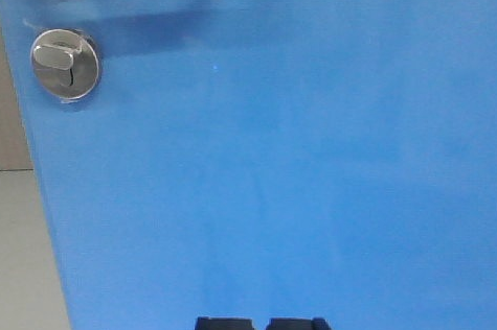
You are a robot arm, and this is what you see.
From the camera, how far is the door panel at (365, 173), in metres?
0.436 m
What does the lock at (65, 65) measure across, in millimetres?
49 mm
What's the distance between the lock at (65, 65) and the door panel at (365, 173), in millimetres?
251 mm
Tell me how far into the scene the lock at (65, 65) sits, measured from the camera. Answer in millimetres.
388 mm
